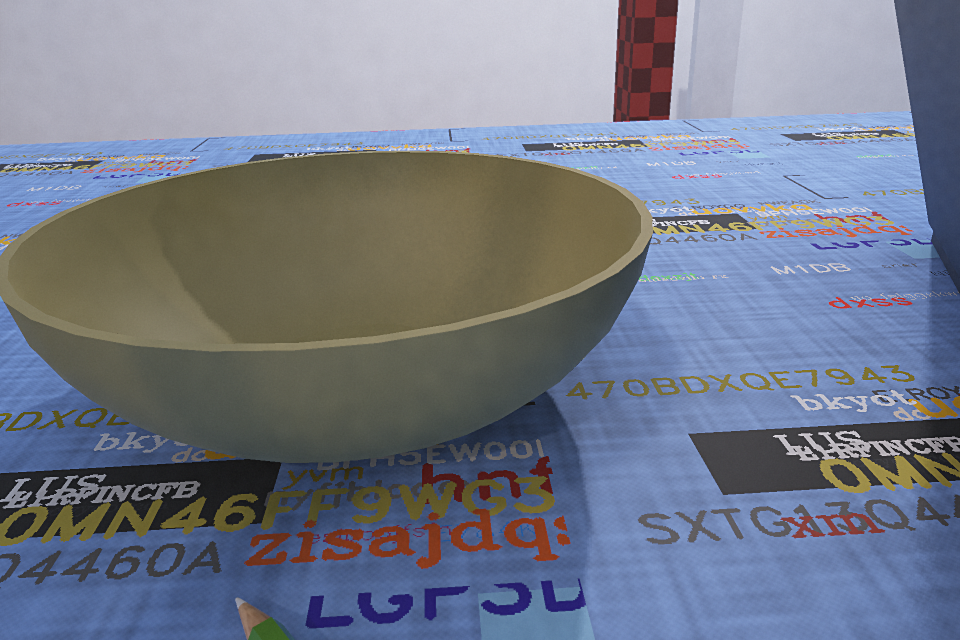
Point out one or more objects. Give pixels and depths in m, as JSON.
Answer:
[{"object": "bowl", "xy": [329, 283], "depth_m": 0.278}]

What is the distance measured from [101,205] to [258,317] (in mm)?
60

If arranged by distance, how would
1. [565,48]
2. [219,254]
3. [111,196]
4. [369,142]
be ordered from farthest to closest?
[565,48] > [369,142] > [219,254] > [111,196]

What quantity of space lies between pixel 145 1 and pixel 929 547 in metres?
2.474

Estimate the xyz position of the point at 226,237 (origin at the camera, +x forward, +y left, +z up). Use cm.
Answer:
(27.0, 9.1, 3.0)

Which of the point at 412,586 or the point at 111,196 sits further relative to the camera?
the point at 111,196

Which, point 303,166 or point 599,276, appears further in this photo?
point 303,166

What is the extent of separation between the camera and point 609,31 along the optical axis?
2363mm

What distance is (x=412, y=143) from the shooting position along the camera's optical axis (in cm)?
57.5

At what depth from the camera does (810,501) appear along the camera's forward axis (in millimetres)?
176

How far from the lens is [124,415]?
0.161m

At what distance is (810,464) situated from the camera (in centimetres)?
18.9

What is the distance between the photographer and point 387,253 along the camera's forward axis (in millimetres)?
286

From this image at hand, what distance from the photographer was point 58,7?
2152 mm

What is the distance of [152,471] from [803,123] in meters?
0.577

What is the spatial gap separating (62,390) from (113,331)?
0.113ft

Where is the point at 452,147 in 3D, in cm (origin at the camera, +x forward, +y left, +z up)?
(55.8, 2.0, 12.8)

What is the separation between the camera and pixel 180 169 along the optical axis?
514 millimetres
